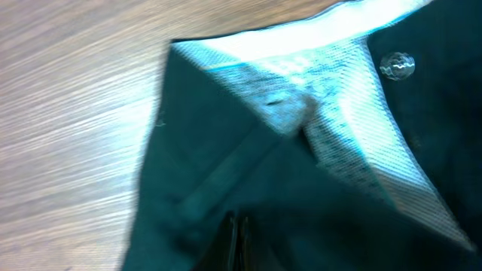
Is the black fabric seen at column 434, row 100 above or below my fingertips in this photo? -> Above.
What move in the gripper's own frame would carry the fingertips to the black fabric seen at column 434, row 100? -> Right 10.8 centimetres, then up 3.1 centimetres, then forward 5.9 centimetres.
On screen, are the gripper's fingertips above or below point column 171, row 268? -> Above.
